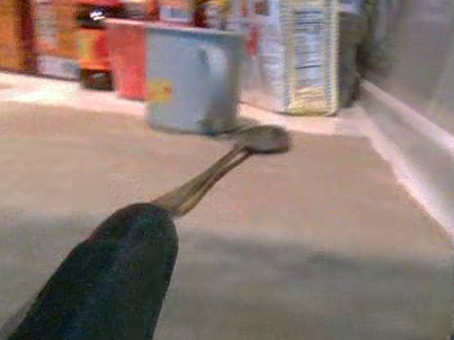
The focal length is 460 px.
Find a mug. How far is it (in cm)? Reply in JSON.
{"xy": [192, 62], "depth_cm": 34.0}
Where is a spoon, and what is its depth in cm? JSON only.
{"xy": [259, 140], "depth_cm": 34.9}
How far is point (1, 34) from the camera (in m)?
0.615
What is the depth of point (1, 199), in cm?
20.3
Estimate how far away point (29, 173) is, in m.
0.238
